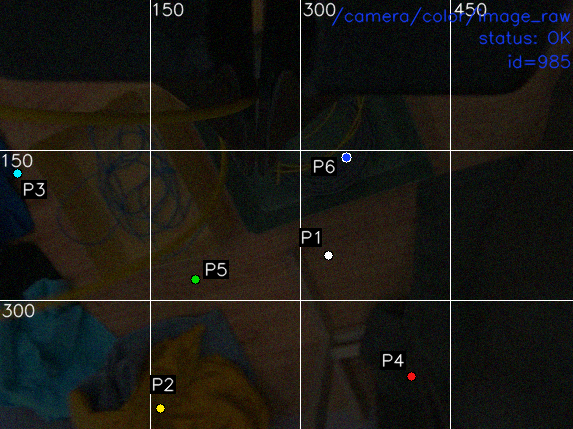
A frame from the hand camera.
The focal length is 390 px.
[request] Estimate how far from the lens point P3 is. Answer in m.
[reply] 0.525 m
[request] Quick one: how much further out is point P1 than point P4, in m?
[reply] 0.106 m
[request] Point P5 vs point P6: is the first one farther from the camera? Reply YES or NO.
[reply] YES
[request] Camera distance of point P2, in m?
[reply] 0.489 m
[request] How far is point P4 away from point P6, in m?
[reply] 0.225 m
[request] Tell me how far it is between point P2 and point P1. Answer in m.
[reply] 0.295 m
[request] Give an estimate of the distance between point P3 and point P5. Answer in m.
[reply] 0.300 m
